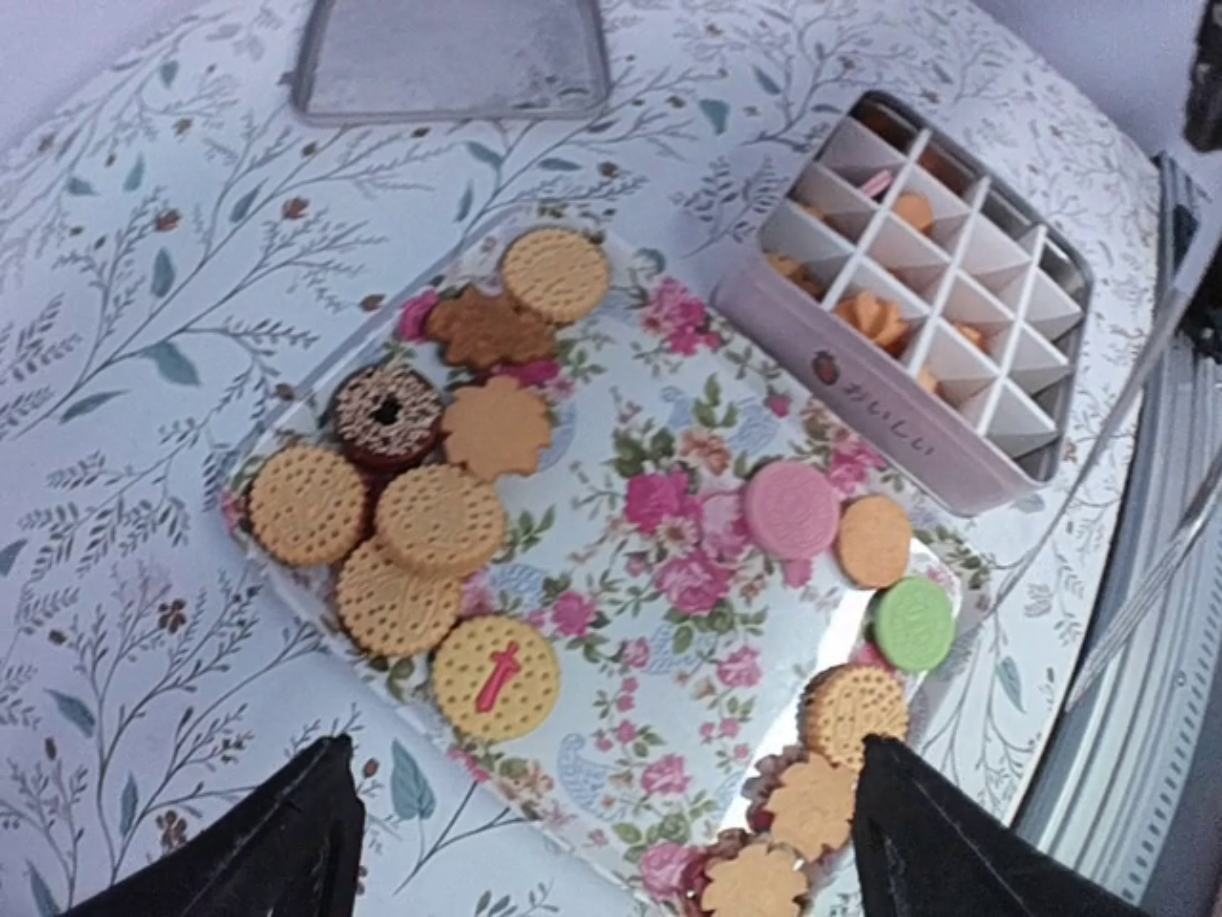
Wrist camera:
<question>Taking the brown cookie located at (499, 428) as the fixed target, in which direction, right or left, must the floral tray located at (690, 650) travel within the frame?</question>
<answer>left</answer>
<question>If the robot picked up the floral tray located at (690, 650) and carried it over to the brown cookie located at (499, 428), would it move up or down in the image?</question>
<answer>up</answer>
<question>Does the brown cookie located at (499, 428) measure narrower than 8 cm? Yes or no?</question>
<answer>Yes</answer>
